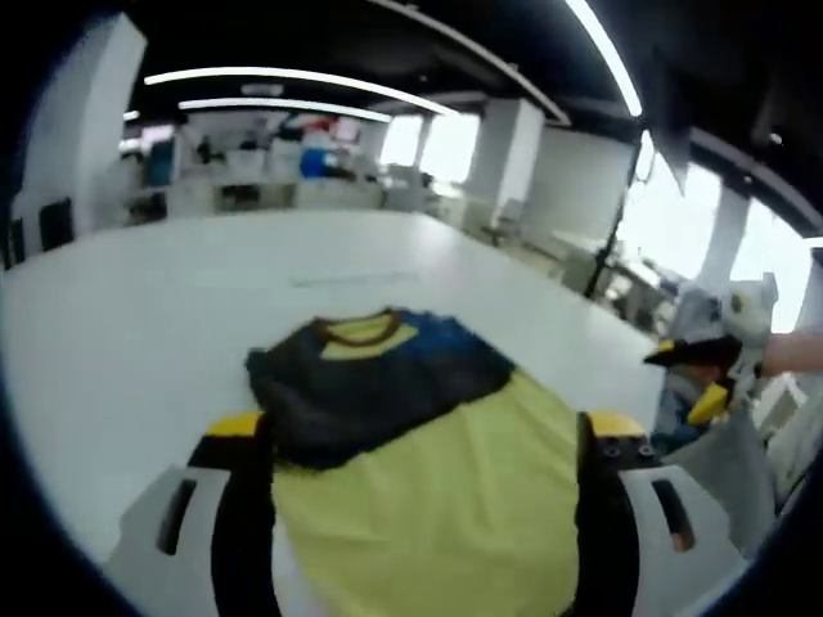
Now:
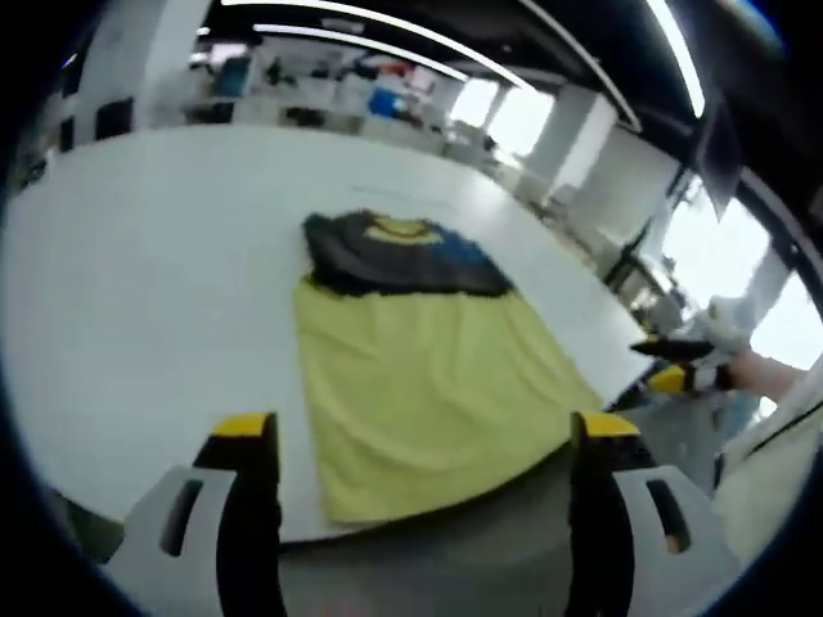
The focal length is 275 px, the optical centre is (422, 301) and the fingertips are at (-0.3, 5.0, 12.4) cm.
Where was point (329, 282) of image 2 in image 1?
[300, 458]
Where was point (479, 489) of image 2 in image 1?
out of view
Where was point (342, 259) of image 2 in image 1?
[310, 425]
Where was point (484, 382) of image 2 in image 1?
[522, 512]
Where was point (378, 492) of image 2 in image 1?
out of view
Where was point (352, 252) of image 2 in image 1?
[318, 405]
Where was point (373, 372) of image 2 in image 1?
[393, 561]
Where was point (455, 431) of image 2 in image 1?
[504, 587]
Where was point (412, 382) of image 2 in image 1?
[443, 553]
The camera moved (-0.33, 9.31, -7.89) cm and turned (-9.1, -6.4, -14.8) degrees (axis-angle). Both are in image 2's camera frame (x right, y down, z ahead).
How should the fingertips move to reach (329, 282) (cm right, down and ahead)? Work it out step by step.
In image 1: (300, 458)
Lens distortion: too large to triangulate
Depth by eye ≈ 29.6 cm
Right of the camera ≈ -10.4 cm
Down from the camera ≈ -2.2 cm
From the fingertips = (right, down, depth) - fingertips = (-10.4, -2.2, 29.6) - (-0.3, 5.0, 12.4) = (-10.1, -7.2, 17.2) cm
Would closing now pinch that exact spot? no
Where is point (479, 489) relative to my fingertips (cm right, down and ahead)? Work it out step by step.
In image 1: out of view, so can't triangulate
Depth by eye ≈ 18.9 cm
Right of the camera ≈ 4.8 cm
Down from the camera ≈ 15.9 cm
From the fingertips = (right, down, depth) - fingertips = (4.8, 15.9, 18.9) - (-0.3, 5.0, 12.4) = (5.1, 10.9, 6.5) cm
Would closing now pinch that exact spot? no
